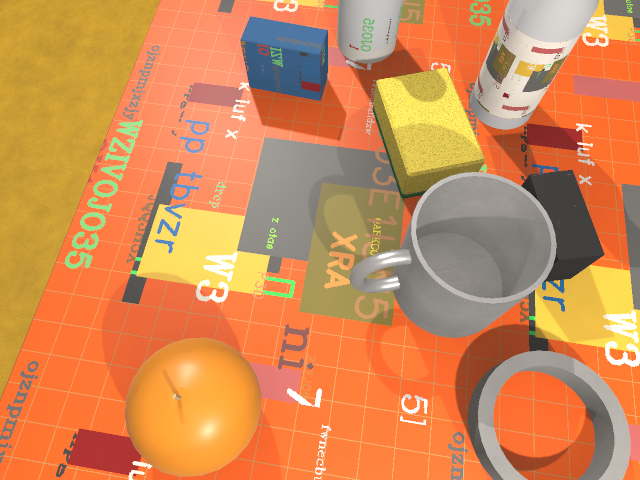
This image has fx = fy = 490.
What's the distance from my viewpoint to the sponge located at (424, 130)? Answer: ~0.387 m
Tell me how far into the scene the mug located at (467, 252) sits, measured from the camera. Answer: ~0.383 m
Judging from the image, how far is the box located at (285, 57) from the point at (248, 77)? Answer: ~0.050 m
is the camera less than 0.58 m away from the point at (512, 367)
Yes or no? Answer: yes
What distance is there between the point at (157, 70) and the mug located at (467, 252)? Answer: ~0.329 m
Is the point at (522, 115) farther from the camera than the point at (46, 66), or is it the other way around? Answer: the point at (46, 66)
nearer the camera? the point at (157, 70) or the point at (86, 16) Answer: the point at (157, 70)
